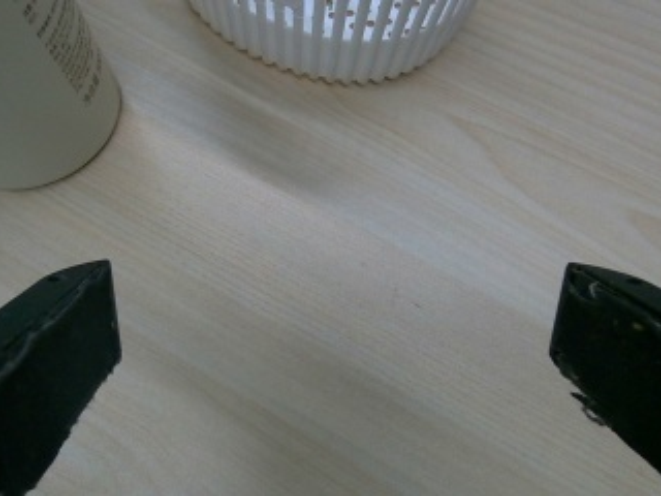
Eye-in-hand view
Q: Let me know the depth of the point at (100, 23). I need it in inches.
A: 8.2
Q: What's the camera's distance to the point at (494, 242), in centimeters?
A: 19.4
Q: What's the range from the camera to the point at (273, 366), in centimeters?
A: 16.9
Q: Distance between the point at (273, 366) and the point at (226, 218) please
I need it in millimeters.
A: 64
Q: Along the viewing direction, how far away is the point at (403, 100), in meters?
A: 0.212
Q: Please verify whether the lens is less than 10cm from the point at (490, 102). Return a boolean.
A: False
